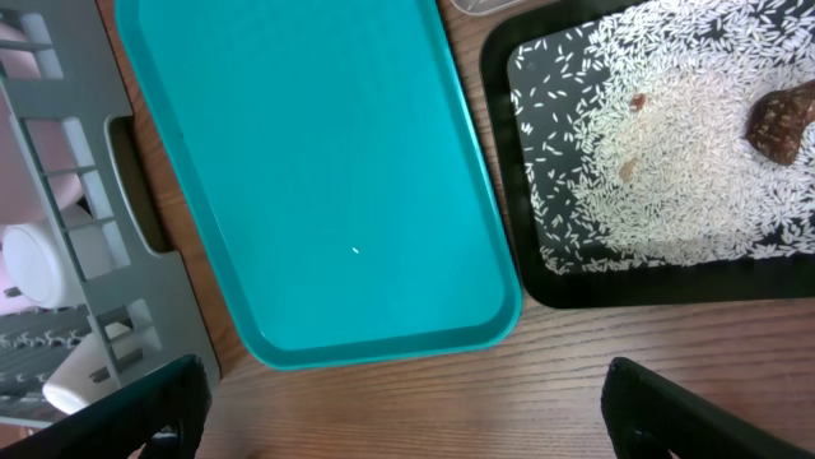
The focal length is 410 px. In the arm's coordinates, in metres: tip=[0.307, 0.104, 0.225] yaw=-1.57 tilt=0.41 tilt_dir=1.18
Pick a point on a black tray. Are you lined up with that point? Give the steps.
Black tray: pixel (777, 278)
Where the gripper would land: (522, 197)
Offset right in the picture ≈ 0.154 m
Offset up in the picture ≈ -0.035 m
Picture right, in the arm's axes = (cos(yaw), sin(yaw)) = (cos(-1.57), sin(-1.57)) = (0.001, -1.000)
Picture up, in the arm's axes = (-sin(yaw), cos(yaw)) = (1.000, 0.001)
Move = offset right * picture right + offset up * picture up = 0.154 * (0.001, -1.000) + (-0.035) * (1.000, 0.001) = (-0.035, -0.154) m
New position = tip + move = (0.307, 0.104) + (-0.035, -0.154) = (0.272, -0.050) m
Length of the move = sqrt((-0.035)^2 + (-0.154)^2) = 0.158 m
Lined up (within 0.02 m)? 0.158 >= 0.02, so no
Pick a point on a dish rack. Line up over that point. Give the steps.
Dish rack: pixel (140, 295)
Where the gripper would land: (522, 197)
Offset right in the picture ≈ -0.367 m
Offset up in the picture ≈ -0.125 m
Picture right, in the arm's axes = (cos(yaw), sin(yaw)) = (cos(-1.57), sin(-1.57)) = (0.001, -1.000)
Picture up, in the arm's axes = (-sin(yaw), cos(yaw)) = (1.000, 0.001)
Move = offset right * picture right + offset up * picture up = -0.367 * (0.001, -1.000) + (-0.125) * (1.000, 0.001) = (-0.125, 0.367) m
New position = tip + move = (0.307, 0.104) + (-0.125, 0.367) = (0.182, 0.471) m
Length of the move = sqrt((-0.125)^2 + 0.367^2) = 0.388 m
Lined up before the move (within 0.02 m)? 0.388 >= 0.02, so no
